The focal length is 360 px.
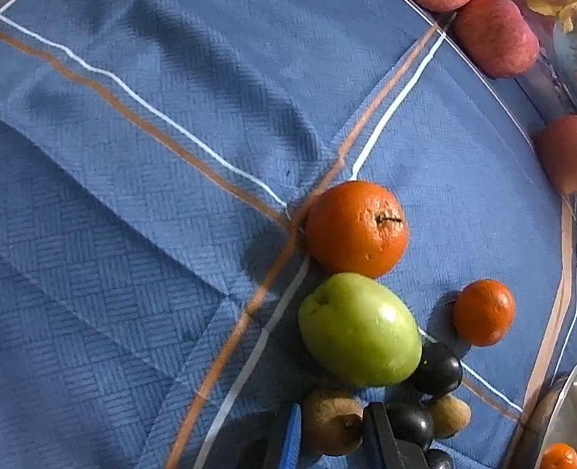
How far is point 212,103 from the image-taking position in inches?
5.63

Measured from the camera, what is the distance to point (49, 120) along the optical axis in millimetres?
112

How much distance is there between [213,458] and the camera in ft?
0.353

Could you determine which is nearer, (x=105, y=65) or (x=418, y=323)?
(x=105, y=65)

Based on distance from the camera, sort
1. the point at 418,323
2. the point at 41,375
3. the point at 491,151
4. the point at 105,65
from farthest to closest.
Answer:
1. the point at 491,151
2. the point at 418,323
3. the point at 105,65
4. the point at 41,375

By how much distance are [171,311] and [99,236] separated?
0.037 meters

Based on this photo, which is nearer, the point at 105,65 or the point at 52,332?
the point at 52,332

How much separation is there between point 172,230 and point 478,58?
28.3cm

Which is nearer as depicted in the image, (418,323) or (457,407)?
(457,407)

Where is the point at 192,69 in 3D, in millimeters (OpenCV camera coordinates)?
(-42, -73, 142)

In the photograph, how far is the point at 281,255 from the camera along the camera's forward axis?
13.9 cm

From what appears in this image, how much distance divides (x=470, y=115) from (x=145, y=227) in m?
0.223

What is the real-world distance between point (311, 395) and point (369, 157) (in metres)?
0.115

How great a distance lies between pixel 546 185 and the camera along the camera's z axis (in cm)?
26.7

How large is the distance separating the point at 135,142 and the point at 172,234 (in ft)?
0.131

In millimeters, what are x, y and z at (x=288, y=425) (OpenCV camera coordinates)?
(-1, 55, 94)

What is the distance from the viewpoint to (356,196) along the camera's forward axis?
5.08 inches

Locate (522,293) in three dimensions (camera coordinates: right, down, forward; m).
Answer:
(0.161, 0.034, 0.209)

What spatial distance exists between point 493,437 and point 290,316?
0.529 feet

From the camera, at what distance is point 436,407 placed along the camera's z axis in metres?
0.141

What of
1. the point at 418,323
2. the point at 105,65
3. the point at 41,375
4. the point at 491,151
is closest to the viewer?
the point at 41,375

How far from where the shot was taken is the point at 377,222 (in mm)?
127

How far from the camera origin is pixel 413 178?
18.4 cm
